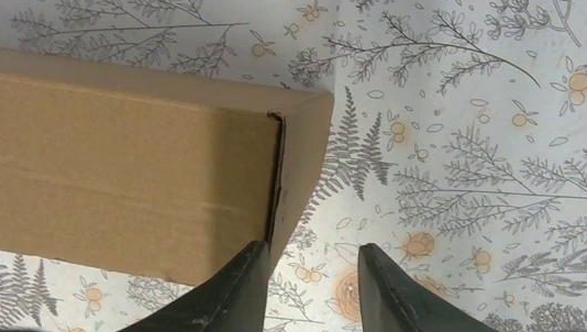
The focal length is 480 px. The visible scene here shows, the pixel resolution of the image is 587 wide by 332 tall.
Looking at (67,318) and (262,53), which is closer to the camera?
(262,53)

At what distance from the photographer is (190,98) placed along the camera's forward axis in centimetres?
16.2

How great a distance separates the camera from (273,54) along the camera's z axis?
32.2 centimetres

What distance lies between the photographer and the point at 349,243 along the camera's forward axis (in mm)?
338

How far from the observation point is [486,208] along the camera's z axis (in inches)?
12.51

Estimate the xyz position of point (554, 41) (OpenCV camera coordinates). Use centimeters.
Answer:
(16.3, -7.8, 29.3)

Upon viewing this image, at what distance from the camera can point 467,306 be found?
33.3cm

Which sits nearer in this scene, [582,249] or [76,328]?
[582,249]

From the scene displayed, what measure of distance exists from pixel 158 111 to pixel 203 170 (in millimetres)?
23

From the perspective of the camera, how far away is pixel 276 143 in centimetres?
14.7

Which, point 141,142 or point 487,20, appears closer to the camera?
point 141,142

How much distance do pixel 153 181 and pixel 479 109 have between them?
231 millimetres

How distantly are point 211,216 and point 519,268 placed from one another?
0.256 m

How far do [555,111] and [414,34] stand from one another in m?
0.103

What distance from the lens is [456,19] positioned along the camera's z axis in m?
0.300

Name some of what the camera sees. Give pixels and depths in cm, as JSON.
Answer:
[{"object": "box", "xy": [53, 166], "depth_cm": 15.5}]

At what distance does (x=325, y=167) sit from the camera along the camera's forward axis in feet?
1.083

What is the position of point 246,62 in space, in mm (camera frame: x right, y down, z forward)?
(-31, -69, 326)
